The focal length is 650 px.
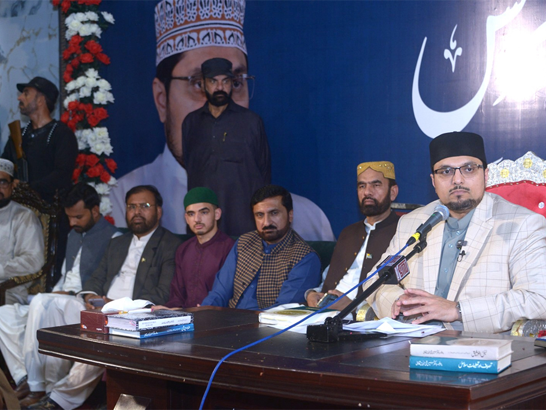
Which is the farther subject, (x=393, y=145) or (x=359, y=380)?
(x=393, y=145)

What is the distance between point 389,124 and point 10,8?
4.28 m

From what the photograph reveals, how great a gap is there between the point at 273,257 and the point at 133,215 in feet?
4.54

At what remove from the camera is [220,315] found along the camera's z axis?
2964 mm

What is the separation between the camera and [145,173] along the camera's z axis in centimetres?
581

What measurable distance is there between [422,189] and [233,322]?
6.30ft

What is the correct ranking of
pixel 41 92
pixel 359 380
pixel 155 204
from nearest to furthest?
pixel 359 380, pixel 155 204, pixel 41 92

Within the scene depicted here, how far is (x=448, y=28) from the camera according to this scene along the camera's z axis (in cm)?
404

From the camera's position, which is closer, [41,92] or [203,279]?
[203,279]

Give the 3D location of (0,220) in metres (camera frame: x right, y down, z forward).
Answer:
(-2.34, 0.13, 5.63)

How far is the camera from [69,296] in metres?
4.77

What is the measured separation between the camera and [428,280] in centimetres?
306

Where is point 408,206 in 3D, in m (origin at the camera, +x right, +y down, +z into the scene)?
(0.88, 0.01, 4.19)

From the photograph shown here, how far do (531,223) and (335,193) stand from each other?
6.10 ft

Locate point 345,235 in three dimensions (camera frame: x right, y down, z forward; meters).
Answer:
(0.46, 0.19, 4.13)

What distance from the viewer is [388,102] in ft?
14.2

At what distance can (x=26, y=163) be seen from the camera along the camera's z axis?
6.21 metres

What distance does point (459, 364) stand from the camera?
1.70 m

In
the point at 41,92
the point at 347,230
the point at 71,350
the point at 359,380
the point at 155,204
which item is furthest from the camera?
the point at 41,92

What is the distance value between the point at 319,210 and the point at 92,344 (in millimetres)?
2554

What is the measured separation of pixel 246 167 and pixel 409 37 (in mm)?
1589

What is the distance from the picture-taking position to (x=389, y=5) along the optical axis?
4.32 meters

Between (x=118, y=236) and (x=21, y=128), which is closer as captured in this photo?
(x=118, y=236)
